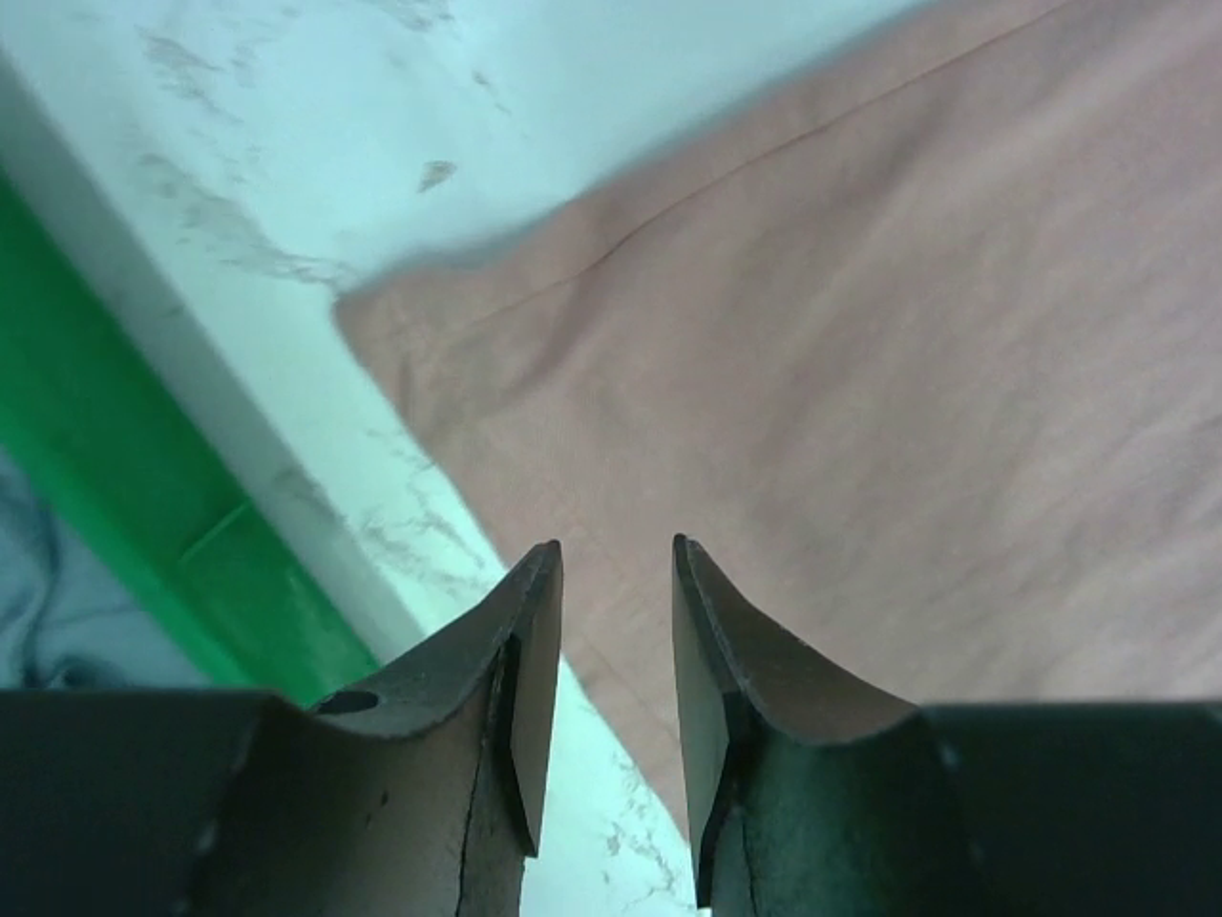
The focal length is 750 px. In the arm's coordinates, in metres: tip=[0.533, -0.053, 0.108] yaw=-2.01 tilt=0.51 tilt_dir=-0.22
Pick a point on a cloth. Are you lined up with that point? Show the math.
Cloth: pixel (884, 342)
Going straight down, the gripper lands at: (650, 419)
Offset right in the image: about 0.066 m
Offset up in the image: about 0.024 m
Image right, in the arm's axes = (cos(yaw), sin(yaw)) = (cos(-2.01), sin(-2.01)) = (-0.425, -0.905)
Image up, in the arm's axes = (-sin(yaw), cos(yaw)) = (0.905, -0.425)
Move = offset right * image right + offset up * image up = 0.066 * (-0.425, -0.905) + 0.024 * (0.905, -0.425) = (-0.006, -0.070) m
Target = tip + move = (0.533, -0.053) + (-0.006, -0.070) = (0.527, -0.123) m
Length of the move = sqrt((-0.006)^2 + (-0.070)^2) = 0.070 m
Lined up (within 0.02 m)? 0.070 >= 0.02, so no
